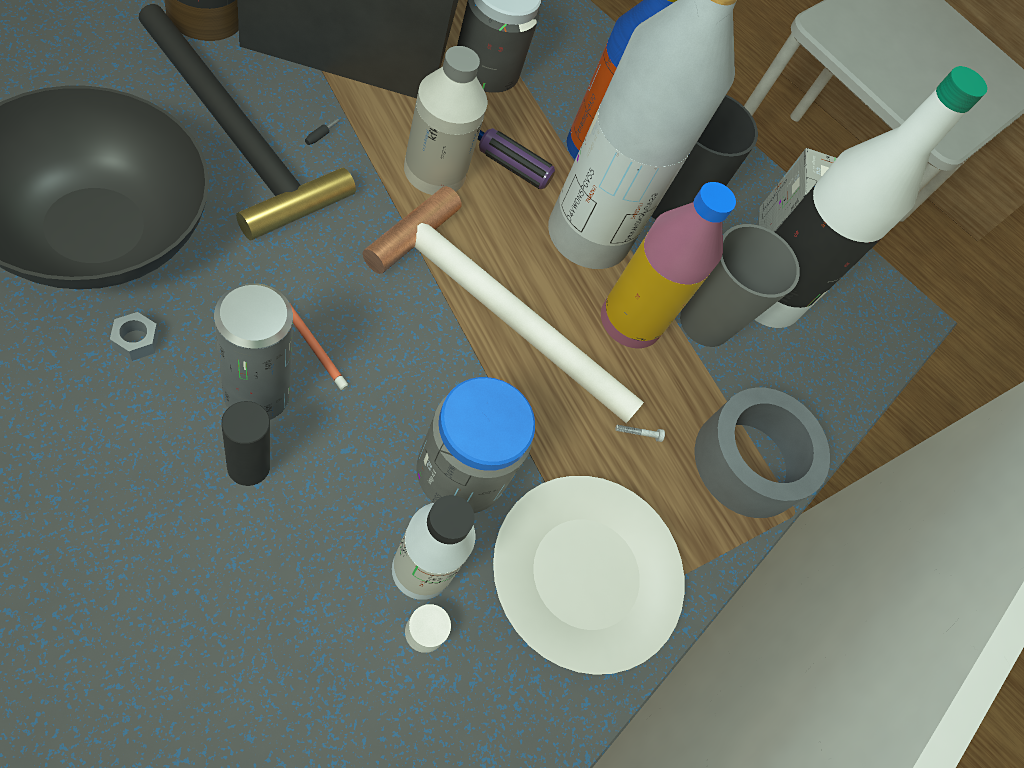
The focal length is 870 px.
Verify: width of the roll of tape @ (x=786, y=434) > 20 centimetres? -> no
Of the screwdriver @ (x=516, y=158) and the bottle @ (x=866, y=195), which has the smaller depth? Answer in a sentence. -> Between the bottle @ (x=866, y=195) and the screwdriver @ (x=516, y=158), the nearer to the camera turns out to be the bottle.
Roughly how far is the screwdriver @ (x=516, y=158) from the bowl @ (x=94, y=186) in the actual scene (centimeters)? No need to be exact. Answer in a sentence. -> The vector from the screwdriver @ (x=516, y=158) to the bowl @ (x=94, y=186) has a length of 39 centimetres.
